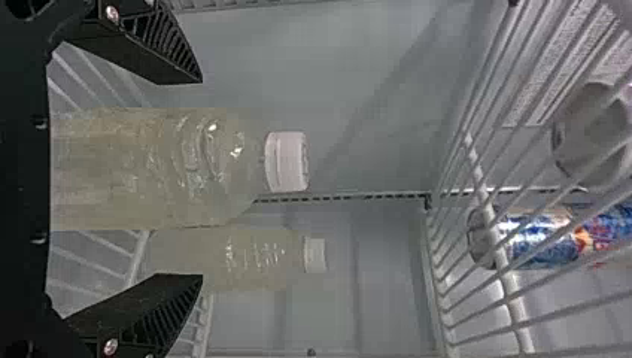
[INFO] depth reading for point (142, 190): 145 mm.
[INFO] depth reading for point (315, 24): 224 mm.
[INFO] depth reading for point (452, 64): 253 mm.
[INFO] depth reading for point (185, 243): 271 mm.
